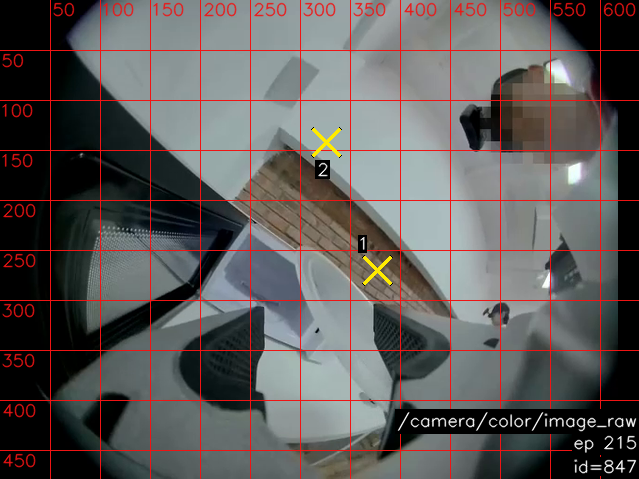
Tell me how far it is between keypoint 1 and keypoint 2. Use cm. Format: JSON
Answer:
{"value_cm": 81.4}
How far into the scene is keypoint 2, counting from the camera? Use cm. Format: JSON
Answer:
{"value_cm": 59.9}
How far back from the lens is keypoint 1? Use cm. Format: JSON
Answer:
{"value_cm": 88.8}
